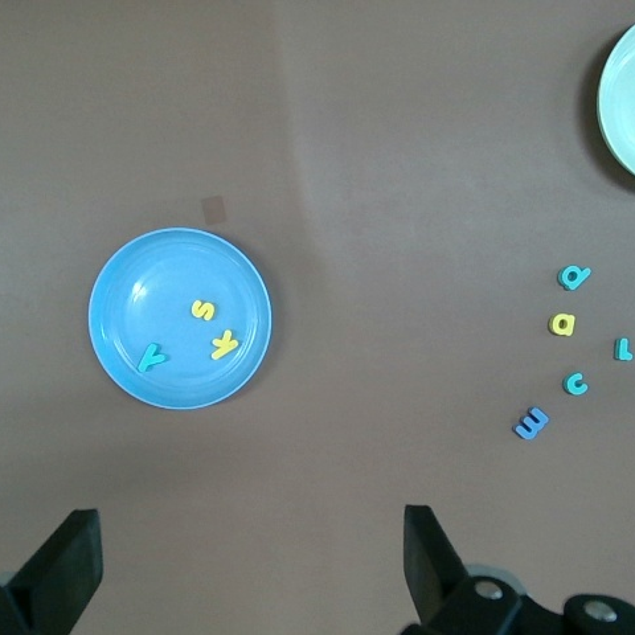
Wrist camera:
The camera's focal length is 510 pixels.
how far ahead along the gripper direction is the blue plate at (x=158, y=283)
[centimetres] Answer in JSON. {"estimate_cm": 41.3}
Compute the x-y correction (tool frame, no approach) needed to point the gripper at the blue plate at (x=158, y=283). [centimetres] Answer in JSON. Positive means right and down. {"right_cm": -13.4, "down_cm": -7.0}
